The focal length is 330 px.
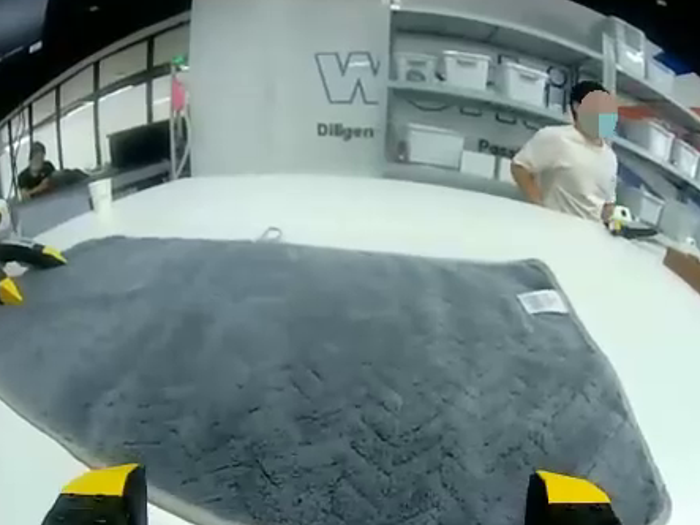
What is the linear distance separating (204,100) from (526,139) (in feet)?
8.850

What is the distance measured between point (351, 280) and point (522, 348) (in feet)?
0.559

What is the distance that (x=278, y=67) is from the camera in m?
2.437

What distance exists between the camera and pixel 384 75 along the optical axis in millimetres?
2415

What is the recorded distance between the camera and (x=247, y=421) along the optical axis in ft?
0.520

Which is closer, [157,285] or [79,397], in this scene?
[79,397]

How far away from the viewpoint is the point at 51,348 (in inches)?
7.63

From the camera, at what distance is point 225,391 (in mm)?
176

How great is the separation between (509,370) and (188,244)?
411 mm

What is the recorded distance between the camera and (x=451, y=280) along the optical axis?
338mm

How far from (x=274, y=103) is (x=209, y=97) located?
22.91 inches

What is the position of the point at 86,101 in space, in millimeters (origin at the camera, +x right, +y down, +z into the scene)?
(-3487, -2460, 3154)

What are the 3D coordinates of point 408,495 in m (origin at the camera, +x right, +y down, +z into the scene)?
(0.029, 0.105, 0.124)

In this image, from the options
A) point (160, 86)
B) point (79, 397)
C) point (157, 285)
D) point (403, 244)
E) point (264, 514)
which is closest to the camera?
point (264, 514)

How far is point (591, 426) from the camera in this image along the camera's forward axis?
15.7 centimetres

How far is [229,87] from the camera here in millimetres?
2463

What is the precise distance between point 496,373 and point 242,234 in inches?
15.79

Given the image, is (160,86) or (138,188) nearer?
(138,188)

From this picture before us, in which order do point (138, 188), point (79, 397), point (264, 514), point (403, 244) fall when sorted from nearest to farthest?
point (264, 514) < point (79, 397) < point (403, 244) < point (138, 188)

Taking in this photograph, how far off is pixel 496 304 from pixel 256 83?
283.3cm

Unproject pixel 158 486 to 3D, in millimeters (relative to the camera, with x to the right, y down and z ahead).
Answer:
(-93, 105, 115)

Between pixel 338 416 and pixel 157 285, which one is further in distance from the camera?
pixel 157 285

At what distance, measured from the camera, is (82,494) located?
0.056 metres
